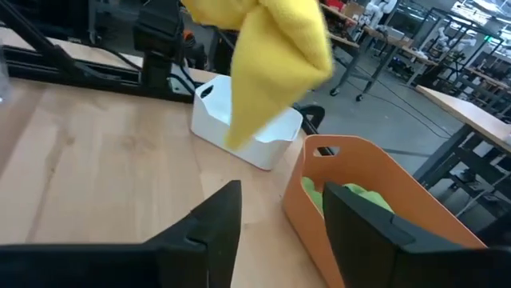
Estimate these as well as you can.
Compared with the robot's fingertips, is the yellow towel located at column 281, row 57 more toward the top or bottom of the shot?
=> Top.
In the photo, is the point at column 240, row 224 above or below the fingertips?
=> Below.
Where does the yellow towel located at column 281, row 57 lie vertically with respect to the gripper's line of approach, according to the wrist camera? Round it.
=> Up 0.05 meters.
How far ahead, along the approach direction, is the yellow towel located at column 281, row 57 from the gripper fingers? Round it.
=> Roughly 0.05 meters.
